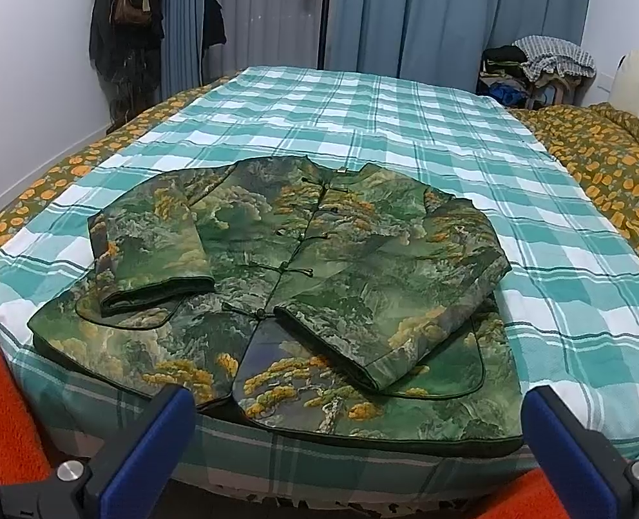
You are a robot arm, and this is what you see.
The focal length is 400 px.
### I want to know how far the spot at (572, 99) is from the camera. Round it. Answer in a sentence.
From where the picture was taken, the spot at (572, 99) is about 206 centimetres away.

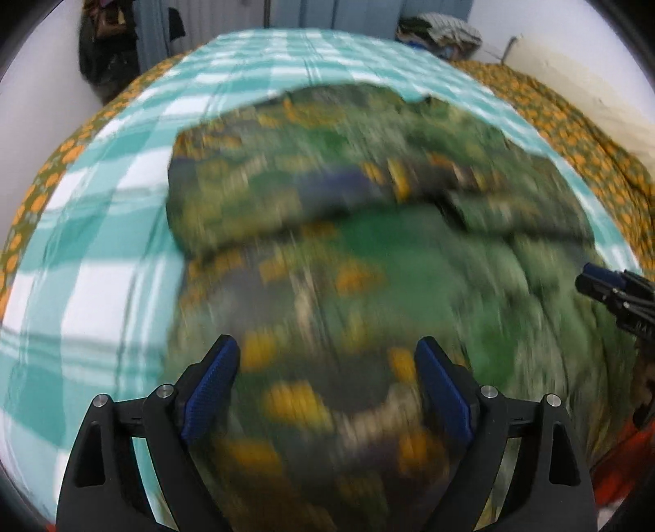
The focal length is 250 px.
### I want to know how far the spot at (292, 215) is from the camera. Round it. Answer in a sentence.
From where the picture was taken, the spot at (292, 215) is about 16 centimetres away.

